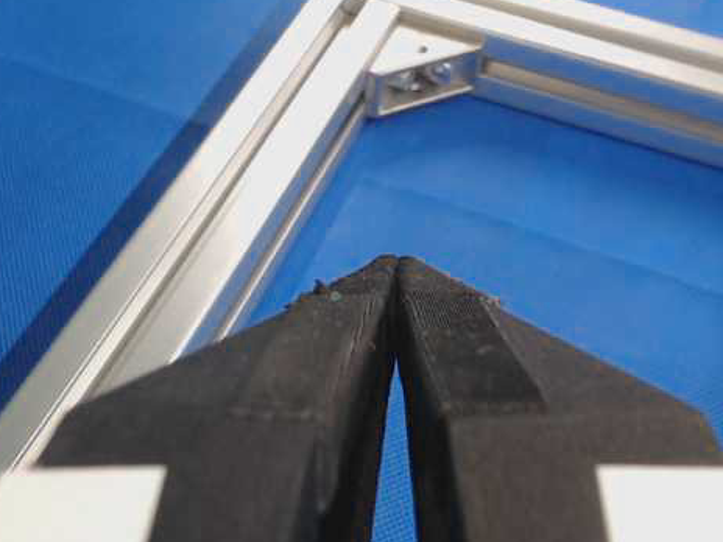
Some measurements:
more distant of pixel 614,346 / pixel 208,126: Pixel 208,126
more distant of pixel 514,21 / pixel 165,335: Pixel 514,21
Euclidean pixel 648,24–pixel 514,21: 5.1 centimetres
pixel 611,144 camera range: 37.1 centimetres
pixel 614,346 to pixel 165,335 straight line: 13.6 centimetres
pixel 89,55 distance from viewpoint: 39.5 centimetres
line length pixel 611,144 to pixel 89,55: 20.7 centimetres
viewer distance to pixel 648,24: 37.0 centimetres
